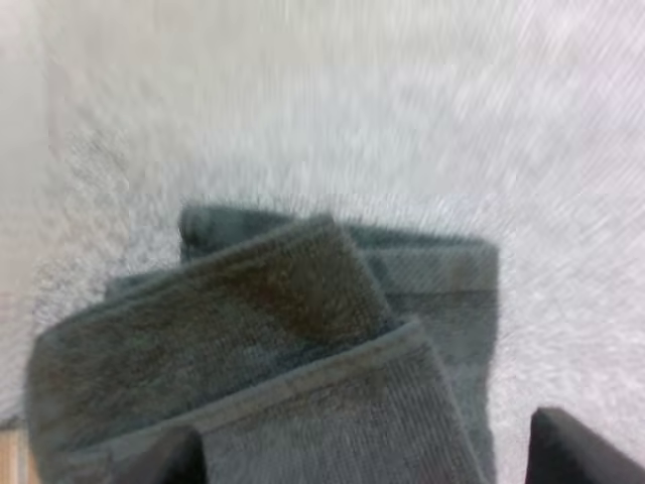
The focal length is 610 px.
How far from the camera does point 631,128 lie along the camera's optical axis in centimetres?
20.5

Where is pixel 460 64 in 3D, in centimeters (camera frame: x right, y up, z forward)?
(4.1, 6.2, 20.2)

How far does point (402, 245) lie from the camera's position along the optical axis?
8.04 inches

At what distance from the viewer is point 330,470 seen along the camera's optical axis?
0.18 meters

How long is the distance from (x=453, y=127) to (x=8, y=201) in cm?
14.9

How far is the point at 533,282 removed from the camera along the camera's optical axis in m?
0.21

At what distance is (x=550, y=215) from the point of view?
8.18 inches

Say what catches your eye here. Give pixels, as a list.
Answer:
- folded towel (252, 343)

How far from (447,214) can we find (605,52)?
0.07 meters

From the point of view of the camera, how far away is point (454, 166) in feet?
0.67

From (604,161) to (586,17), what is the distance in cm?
4.7

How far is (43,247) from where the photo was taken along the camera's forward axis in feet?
0.67

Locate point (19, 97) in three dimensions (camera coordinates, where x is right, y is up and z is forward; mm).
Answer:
(-103, 50, 201)

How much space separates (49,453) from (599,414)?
0.586 feet

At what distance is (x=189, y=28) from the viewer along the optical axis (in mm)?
199
